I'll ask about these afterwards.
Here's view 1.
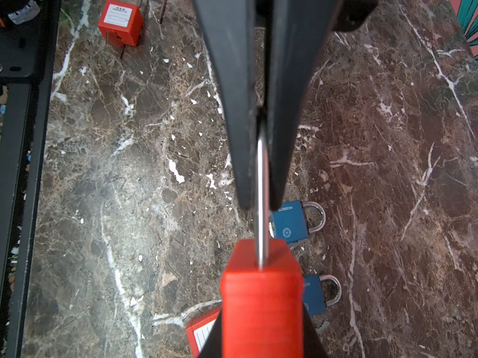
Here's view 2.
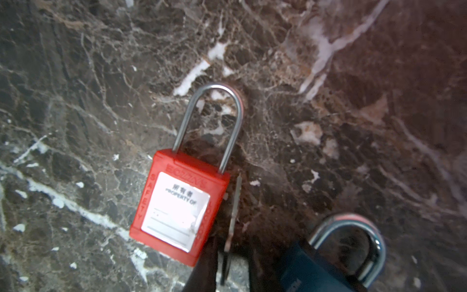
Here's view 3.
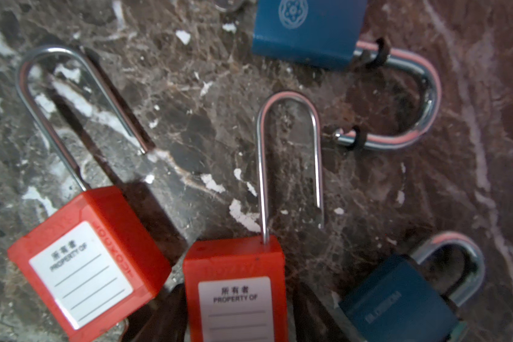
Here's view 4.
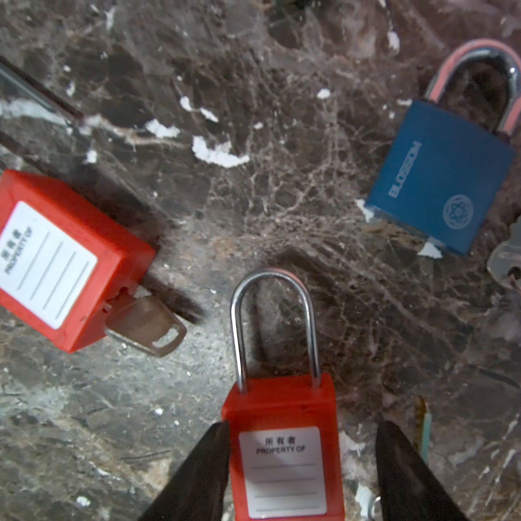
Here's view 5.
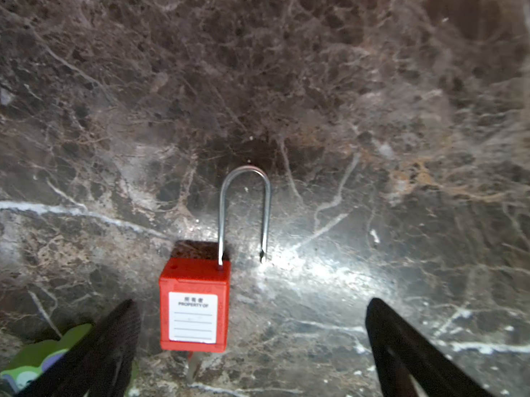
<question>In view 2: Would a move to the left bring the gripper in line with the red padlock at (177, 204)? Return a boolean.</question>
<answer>true</answer>
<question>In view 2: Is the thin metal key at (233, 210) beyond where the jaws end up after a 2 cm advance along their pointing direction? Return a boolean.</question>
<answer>false</answer>
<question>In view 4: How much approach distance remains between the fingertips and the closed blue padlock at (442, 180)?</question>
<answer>Roughly 3.3 cm.</answer>
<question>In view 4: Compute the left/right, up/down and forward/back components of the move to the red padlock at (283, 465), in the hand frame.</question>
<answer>0.5 cm left, 1.3 cm down and 0.1 cm back, gripper frame.</answer>
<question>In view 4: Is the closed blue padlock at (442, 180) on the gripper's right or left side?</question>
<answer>Looks like right.</answer>
